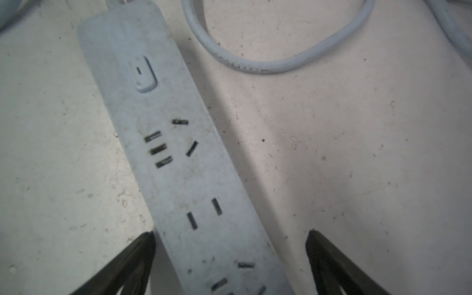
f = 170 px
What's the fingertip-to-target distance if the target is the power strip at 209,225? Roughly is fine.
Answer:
around 3 centimeters
